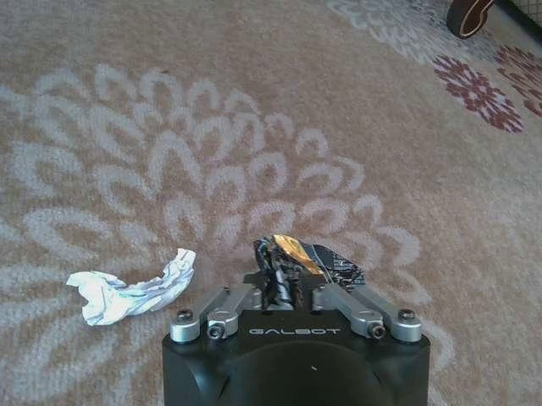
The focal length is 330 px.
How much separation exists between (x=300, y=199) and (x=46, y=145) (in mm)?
214

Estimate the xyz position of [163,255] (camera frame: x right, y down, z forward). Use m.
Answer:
(-0.075, 0.035, 0.237)

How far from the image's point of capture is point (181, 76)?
35.2 cm

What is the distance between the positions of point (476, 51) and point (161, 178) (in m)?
0.890

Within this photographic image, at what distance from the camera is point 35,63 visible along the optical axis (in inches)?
11.25

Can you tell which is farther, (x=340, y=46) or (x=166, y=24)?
(x=340, y=46)

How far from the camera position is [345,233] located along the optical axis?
12.42 inches

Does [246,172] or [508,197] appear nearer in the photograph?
[246,172]

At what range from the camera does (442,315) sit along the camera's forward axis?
0.305 m

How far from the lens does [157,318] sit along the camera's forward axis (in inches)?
8.36

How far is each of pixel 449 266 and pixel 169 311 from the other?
28.5cm

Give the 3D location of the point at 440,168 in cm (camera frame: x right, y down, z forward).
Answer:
(23.4, -5.0, 44.5)

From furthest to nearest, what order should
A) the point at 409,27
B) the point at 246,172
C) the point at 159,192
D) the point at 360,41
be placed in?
the point at 409,27, the point at 360,41, the point at 246,172, the point at 159,192

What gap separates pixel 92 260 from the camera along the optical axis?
0.217 meters

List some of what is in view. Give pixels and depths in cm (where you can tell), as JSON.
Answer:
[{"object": "dark-silver scrap", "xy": [308, 257]}, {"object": "patterned carpet", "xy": [254, 109], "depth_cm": 36.7}]

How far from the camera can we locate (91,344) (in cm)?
19.1

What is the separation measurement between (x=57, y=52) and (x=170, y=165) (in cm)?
15.6

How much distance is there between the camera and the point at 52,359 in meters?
0.181
